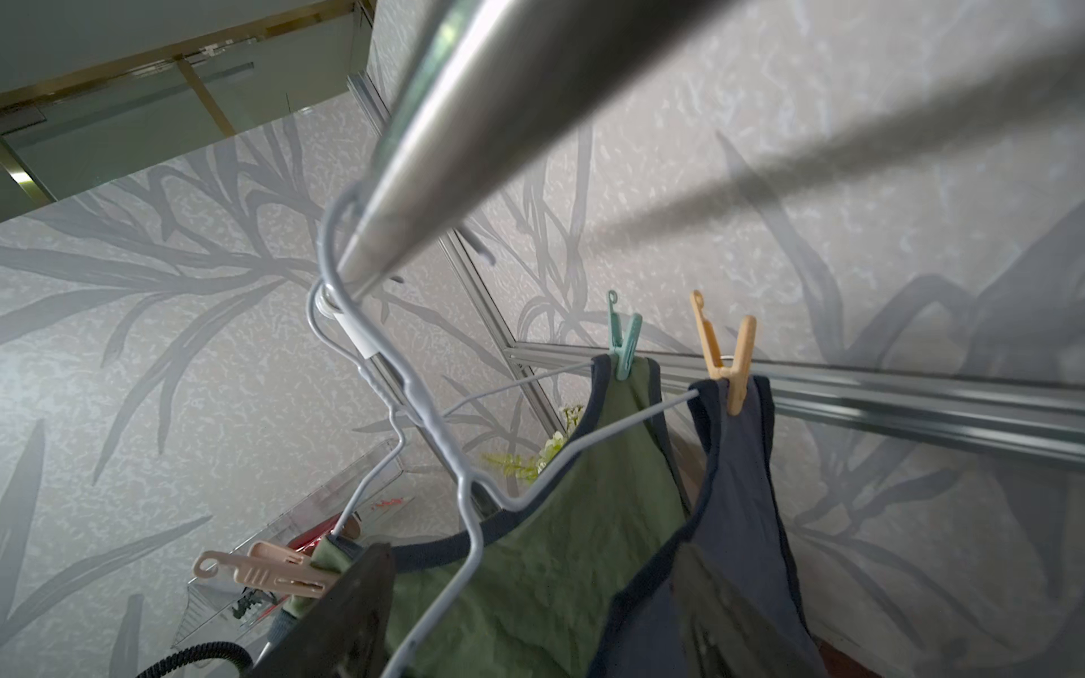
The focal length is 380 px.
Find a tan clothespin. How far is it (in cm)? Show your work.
Location: (276, 570)
Edges: (262, 589), (271, 544)
Apparent size = √((271 − 262)² + (589 − 544)²) = 46 px
True size ≈ 2.9 cm
Depth = focal length × true size / apparent size = 380 × 2.9 / 46 = 24.0 cm
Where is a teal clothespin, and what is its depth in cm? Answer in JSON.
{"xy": [623, 349], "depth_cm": 33.9}
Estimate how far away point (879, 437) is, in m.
0.32
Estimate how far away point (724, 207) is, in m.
0.32
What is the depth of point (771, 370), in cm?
34.8
